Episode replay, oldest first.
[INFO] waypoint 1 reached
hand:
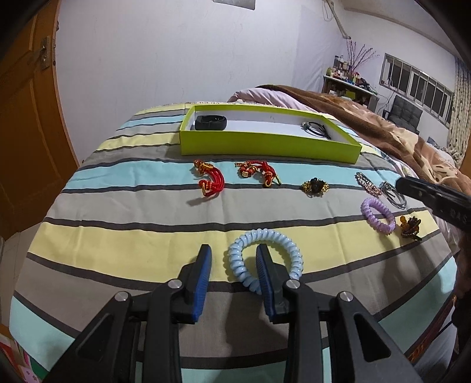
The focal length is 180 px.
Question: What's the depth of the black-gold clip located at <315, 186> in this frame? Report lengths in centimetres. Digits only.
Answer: 18.3

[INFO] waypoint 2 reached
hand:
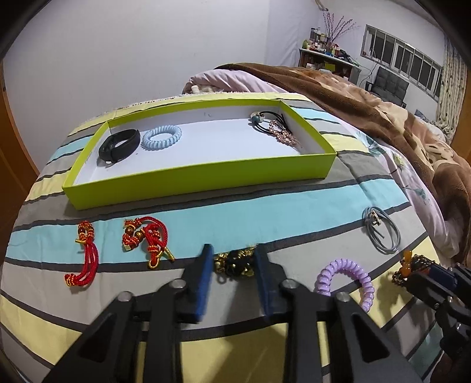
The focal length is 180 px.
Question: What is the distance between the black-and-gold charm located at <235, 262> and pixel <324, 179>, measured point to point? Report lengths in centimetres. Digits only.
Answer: 13.4

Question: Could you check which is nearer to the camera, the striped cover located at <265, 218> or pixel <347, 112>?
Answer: striped cover located at <265, 218>

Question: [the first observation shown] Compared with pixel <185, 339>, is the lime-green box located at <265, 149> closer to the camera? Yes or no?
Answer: no

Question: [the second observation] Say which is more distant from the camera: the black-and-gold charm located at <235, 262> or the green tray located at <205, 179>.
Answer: green tray

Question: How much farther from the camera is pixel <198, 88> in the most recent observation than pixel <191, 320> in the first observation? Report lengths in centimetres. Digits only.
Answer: 49.7

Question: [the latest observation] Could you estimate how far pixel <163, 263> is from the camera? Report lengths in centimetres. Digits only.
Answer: 11.8

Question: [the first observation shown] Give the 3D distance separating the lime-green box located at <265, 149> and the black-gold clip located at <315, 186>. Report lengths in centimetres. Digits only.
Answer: 8.2

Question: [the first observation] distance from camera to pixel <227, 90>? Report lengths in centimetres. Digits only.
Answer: 127.3

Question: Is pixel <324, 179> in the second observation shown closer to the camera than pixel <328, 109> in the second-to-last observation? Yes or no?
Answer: yes

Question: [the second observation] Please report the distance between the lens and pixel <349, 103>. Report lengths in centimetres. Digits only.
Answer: 47.1

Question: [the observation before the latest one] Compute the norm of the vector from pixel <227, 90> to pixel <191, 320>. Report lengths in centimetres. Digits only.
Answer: 154.6

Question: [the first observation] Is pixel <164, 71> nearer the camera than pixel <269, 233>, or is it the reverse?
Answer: pixel <269, 233>

